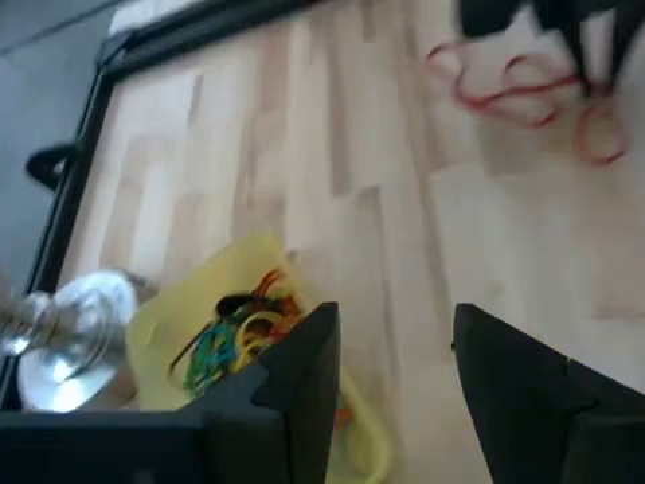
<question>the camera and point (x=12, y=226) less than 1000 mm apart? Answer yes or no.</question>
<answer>no</answer>
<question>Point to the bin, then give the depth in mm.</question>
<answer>(x=194, y=342), 337 mm</answer>
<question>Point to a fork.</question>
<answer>not in the image</answer>
